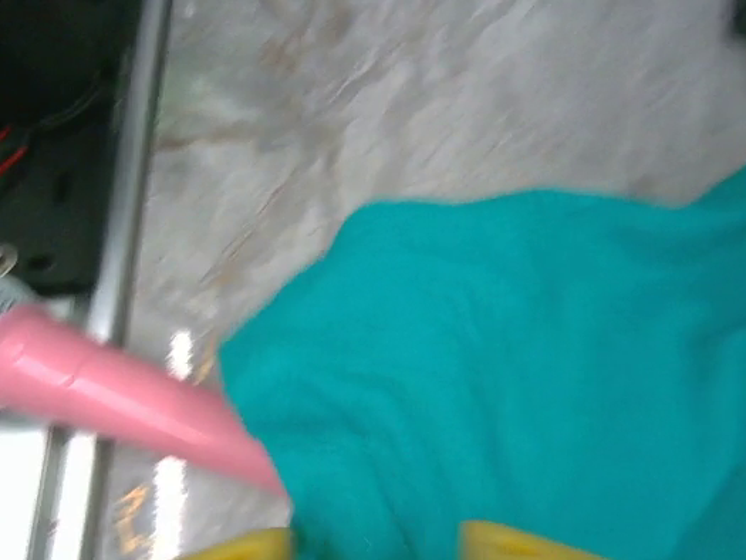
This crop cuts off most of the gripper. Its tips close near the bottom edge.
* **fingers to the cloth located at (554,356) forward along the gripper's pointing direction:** 4.6 inches
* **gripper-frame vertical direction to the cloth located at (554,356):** Down
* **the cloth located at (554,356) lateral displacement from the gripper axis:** Right 2.7 inches
